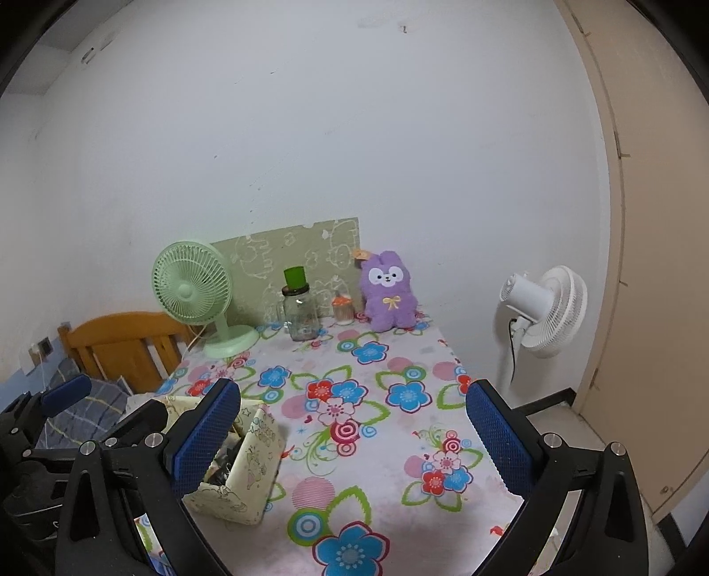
In this image, the depth of the white floor fan seen at x=550, y=306 is roughly 63.0 cm.
The width across the purple plush bunny seen at x=385, y=282 works out to 12.3 cm.
